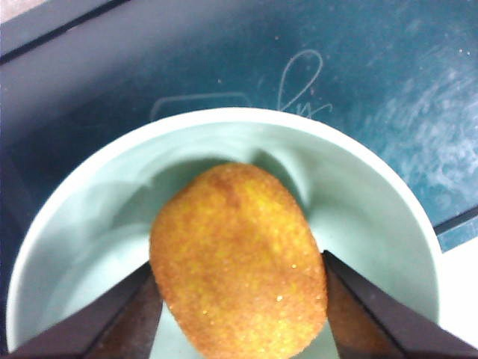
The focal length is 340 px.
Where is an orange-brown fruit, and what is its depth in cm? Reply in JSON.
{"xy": [239, 262], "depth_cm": 9.7}
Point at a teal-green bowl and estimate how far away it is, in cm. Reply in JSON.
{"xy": [373, 194], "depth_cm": 9.8}
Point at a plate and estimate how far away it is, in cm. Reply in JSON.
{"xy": [358, 217], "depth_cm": 11.0}
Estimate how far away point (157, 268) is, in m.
0.100
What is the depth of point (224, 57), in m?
0.138
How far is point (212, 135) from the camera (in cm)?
9.8
